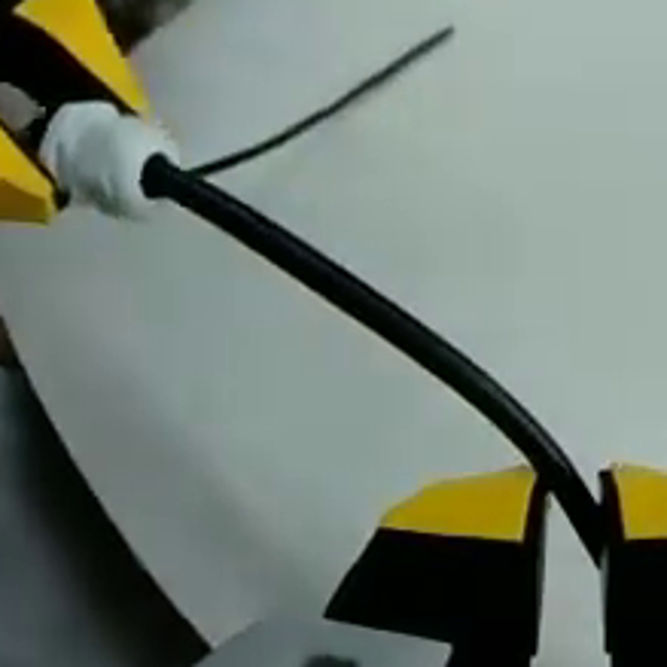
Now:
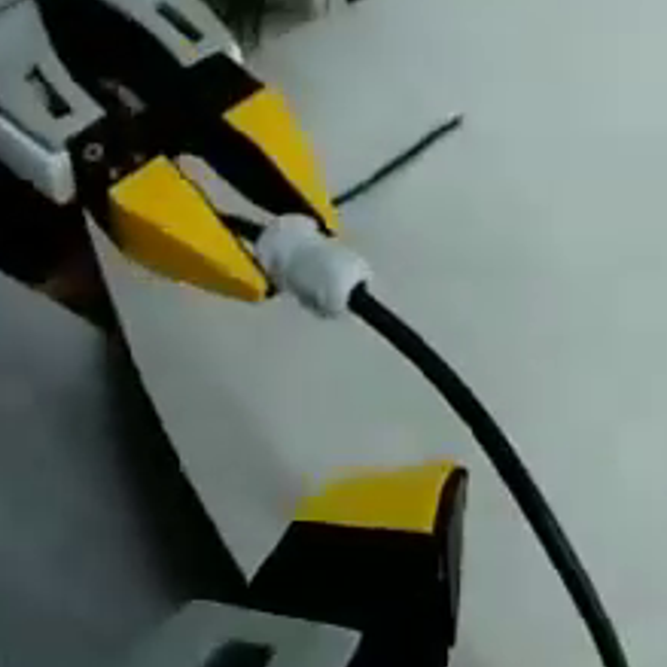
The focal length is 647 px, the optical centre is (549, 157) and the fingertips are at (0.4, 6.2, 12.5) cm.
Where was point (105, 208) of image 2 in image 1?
out of view
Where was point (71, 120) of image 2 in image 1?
out of view
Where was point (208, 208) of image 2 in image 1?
out of view
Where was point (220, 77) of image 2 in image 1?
out of view
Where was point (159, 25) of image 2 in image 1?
out of view
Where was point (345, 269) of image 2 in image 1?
[134, 145]
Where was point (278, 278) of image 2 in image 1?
[65, 180]
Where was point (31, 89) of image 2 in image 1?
out of view
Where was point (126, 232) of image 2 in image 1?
out of view
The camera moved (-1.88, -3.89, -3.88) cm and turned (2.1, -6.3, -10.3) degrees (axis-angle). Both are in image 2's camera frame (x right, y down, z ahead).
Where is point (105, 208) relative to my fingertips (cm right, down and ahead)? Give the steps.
In image 1: out of view, so can't triangulate
Estimated depth ~ 14.2 cm
Right of the camera ~ -11.8 cm
Down from the camera ~ 1.4 cm
From the fingertips = (right, down, depth) - fingertips = (-11.8, 1.4, 14.2) - (0.4, 6.2, 12.5) = (-12.2, -4.8, 1.7) cm
Is that point where the fingertips would close? no
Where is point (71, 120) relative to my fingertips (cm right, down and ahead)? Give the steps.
In image 1: out of view, so can't triangulate
Estimated depth ~ 14.5 cm
Right of the camera ~ -13.4 cm
Down from the camera ~ -1.1 cm
From the fingertips = (right, down, depth) - fingertips = (-13.4, -1.1, 14.5) - (0.4, 6.2, 12.5) = (-13.8, -7.3, 2.0) cm
Is that point where the fingertips would close? no
